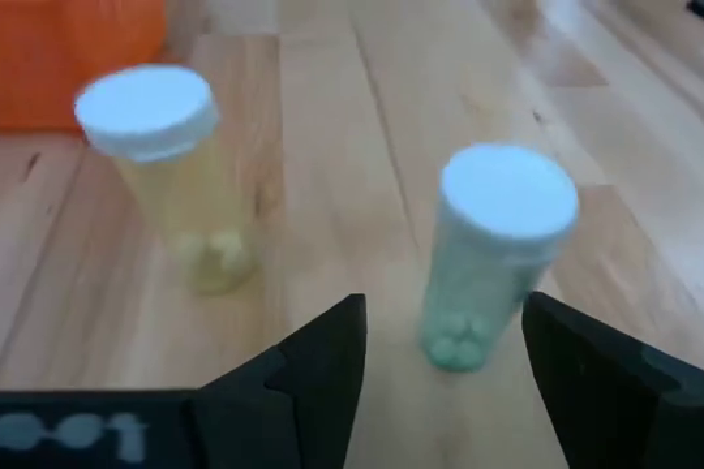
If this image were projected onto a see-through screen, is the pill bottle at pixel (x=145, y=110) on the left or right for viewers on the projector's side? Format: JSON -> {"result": "left"}
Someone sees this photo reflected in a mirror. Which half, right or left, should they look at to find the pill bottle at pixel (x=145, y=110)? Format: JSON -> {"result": "right"}
